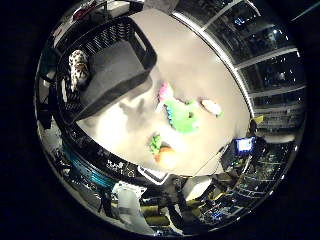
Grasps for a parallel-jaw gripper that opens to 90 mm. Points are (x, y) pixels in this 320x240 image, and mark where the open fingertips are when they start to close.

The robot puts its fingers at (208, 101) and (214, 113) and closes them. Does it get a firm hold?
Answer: No

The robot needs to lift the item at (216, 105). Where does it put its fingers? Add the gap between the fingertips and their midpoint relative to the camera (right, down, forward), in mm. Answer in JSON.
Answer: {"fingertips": [[209, 114], [213, 101]], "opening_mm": 88, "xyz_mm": [247, 46, 400]}

